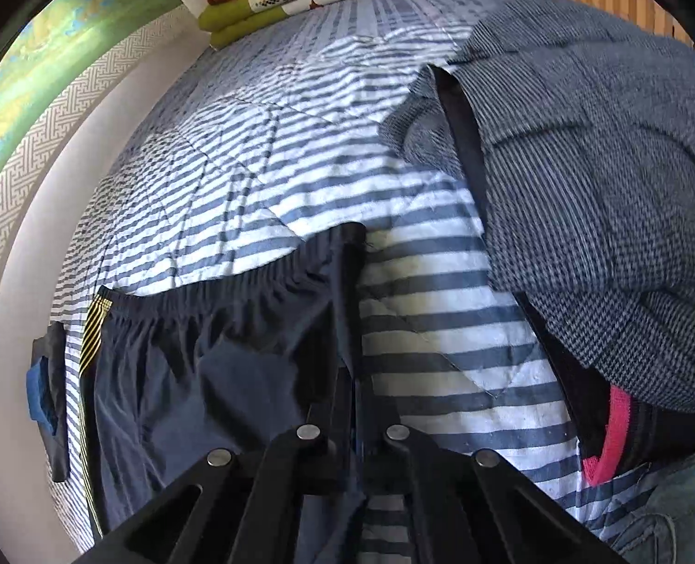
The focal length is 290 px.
**Question:** Check whether the distance from the camera to the spot at pixel 168,206 exceeds 60 cm. Return JSON.
**Answer:** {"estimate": false}

**Question:** Where along the depth axis is the spot at pixel 370,160, counting from the camera, in centimeters? Return JSON.
**Answer:** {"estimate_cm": 19.9}

**Question:** Depth check: which is nearer the camera, the spot at pixel 236,101 or the spot at pixel 412,255? Return JSON.
**Answer:** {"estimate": "spot at pixel 412,255"}

**Question:** What depth would a depth sensor at the camera report for the spot at pixel 519,345, in centimeters? Return JSON.
**Answer:** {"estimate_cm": 11.8}

